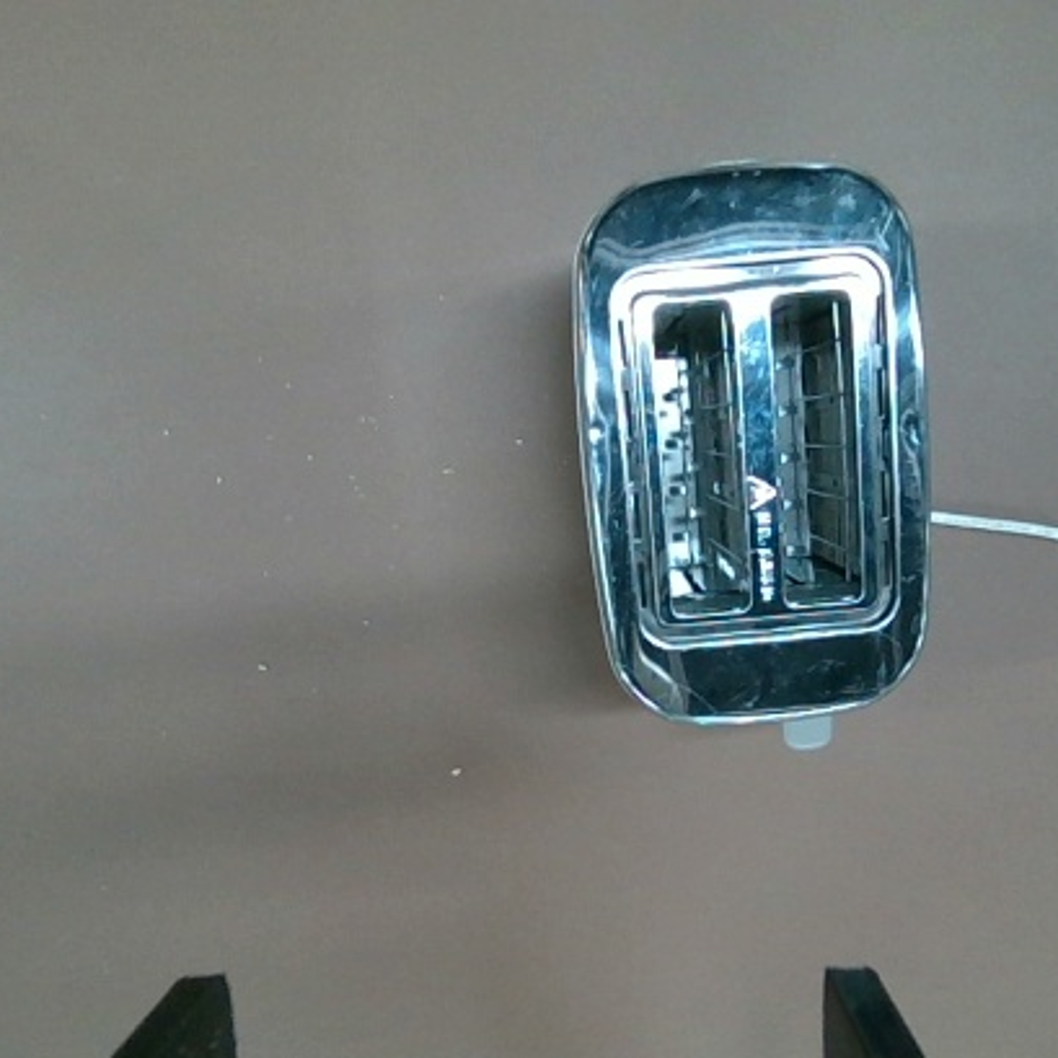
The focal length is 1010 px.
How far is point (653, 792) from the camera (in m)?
0.658
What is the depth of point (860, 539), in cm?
46.4
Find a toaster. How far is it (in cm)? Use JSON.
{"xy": [759, 438], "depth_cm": 44.7}
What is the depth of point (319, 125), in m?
0.581
